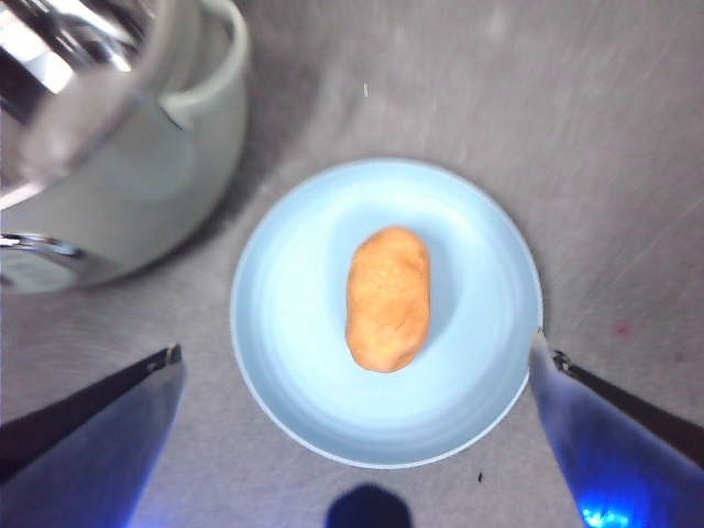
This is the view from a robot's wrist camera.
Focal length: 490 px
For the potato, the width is 4.9 centimetres.
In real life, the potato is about 8.9 centimetres long.
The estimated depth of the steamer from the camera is 28.4 centimetres.
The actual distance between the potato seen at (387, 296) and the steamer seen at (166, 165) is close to 14.7 centimetres.
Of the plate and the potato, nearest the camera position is the potato.
